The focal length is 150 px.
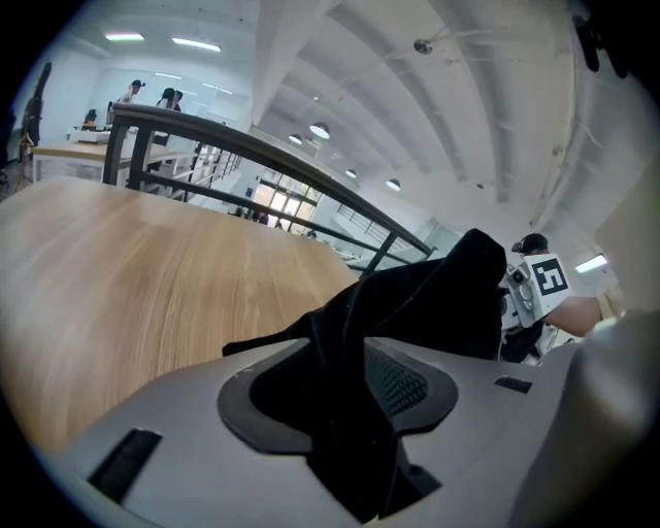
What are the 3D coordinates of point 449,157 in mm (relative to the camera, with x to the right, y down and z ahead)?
(3185, -2911, 3286)

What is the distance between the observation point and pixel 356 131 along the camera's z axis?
4.40 metres

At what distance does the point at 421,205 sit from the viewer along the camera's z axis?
5154 millimetres

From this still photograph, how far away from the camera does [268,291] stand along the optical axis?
28.1 cm

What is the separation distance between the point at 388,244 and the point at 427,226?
5544mm

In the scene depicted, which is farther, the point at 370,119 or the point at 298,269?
the point at 370,119

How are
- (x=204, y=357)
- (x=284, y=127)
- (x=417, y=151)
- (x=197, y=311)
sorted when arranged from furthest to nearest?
(x=284, y=127) → (x=417, y=151) → (x=197, y=311) → (x=204, y=357)

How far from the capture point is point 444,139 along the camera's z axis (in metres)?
2.79

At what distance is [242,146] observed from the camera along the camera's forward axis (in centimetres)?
40.6

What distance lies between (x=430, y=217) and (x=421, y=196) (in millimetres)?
857

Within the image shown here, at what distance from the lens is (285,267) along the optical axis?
377mm

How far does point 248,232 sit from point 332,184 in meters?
0.41

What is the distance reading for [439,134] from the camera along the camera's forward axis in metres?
2.70

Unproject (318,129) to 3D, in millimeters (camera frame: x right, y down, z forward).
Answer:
(-385, -3075, 2982)

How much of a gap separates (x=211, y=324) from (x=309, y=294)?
0.20 metres

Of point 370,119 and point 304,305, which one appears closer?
point 304,305

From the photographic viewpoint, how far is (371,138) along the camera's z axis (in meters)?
4.47

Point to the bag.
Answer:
(413, 300)
